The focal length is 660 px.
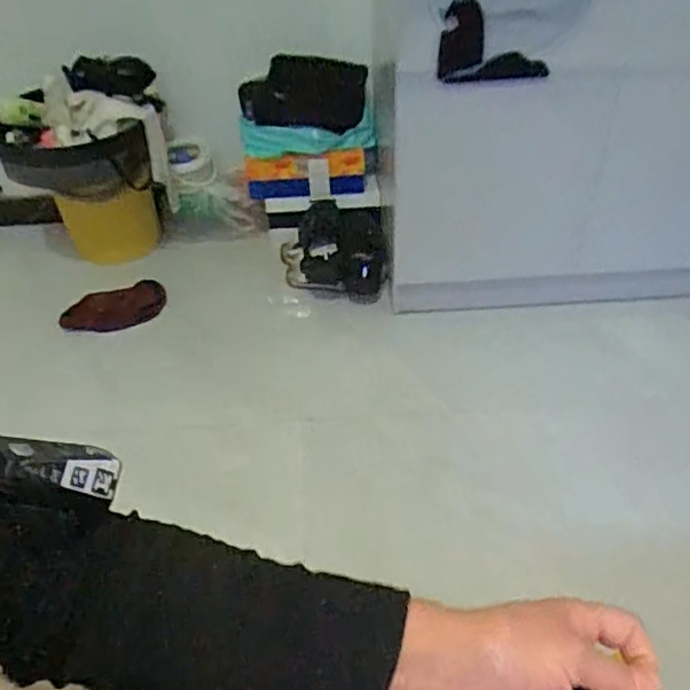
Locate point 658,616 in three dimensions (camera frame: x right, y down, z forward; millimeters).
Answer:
(486, 420, 1023)

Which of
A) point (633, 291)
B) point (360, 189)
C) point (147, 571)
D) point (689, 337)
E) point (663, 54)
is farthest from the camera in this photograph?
point (360, 189)

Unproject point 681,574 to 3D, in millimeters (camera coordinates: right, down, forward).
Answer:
(536, 366, 1051)

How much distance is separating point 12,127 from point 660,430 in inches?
54.38

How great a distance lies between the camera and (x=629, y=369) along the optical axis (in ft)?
4.049

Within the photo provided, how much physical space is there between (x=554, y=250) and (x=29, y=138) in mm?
1152

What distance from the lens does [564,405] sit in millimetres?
1225

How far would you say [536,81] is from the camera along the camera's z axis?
1130 mm

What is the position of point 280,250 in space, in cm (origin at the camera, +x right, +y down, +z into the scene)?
(-16.5, -24.1, 168.3)

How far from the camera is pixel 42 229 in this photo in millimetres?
1713

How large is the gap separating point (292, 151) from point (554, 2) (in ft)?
2.095

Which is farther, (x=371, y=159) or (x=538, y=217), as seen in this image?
(x=371, y=159)

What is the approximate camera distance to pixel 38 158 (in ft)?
4.406

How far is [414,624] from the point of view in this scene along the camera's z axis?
34.6 centimetres

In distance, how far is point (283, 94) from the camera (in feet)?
4.946

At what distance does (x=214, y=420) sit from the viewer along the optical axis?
1.278 m

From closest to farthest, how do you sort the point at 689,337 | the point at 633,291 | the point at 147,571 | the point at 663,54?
1. the point at 147,571
2. the point at 663,54
3. the point at 689,337
4. the point at 633,291

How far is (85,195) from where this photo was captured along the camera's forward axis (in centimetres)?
145.3

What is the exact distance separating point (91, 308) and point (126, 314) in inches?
3.09

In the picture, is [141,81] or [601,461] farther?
[141,81]

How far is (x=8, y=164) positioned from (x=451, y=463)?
1108 millimetres

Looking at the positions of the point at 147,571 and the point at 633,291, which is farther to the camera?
the point at 633,291

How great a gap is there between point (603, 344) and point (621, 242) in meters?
0.316
